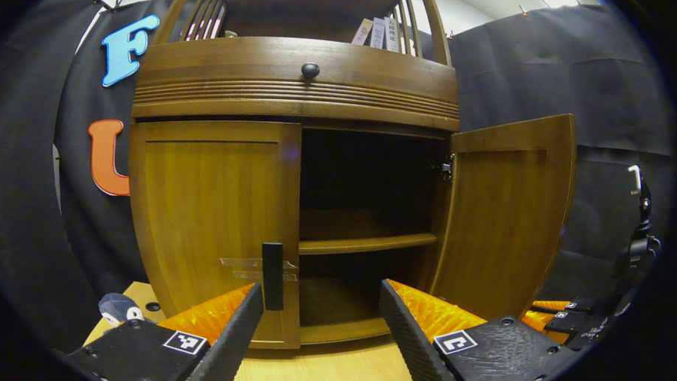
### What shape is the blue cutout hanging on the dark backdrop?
It is shaped like the capital letter F.

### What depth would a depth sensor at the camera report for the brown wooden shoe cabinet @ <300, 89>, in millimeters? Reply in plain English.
Around 298 mm.

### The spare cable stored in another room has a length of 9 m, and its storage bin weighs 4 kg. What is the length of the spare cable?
9 m

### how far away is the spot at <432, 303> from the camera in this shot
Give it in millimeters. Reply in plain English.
Somewhere near 111 mm.

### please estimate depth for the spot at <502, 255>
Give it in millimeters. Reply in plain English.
The depth is 276 mm.

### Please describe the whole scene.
A brown wooden cabinet stands in front of black curtain-like sheets, with its right door open to show empty shelves and its left door closed. Two dark gripper fingers with orange parts reach in from the bottom of the view. Large coloured letters hang on the left, and a few books or boxes sit at the top.

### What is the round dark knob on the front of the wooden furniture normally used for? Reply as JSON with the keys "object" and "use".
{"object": "round dark knob", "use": "gripping to pull something open"}

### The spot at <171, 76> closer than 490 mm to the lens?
yep

